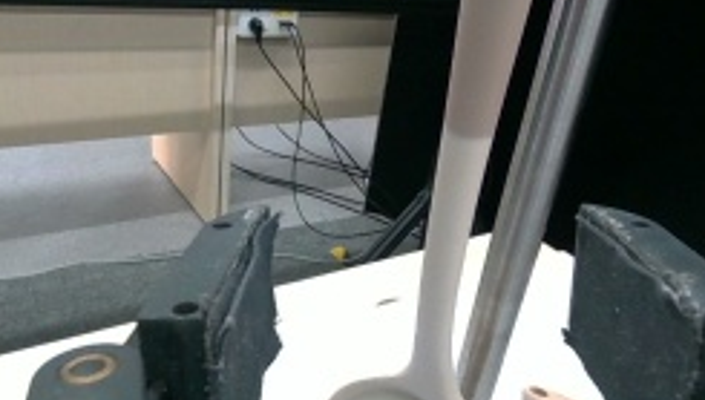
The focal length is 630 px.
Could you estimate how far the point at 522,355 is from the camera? Roughly 20.4 inches.
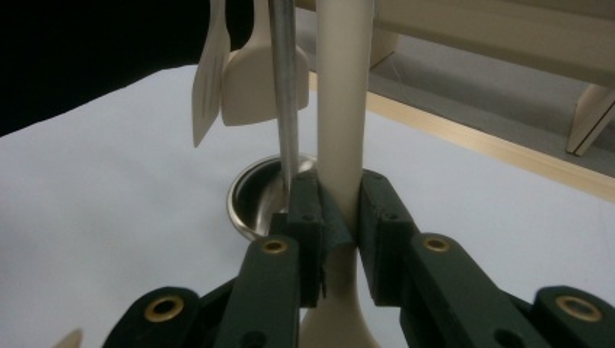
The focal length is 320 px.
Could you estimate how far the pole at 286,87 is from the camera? Roughly 10.4 inches.
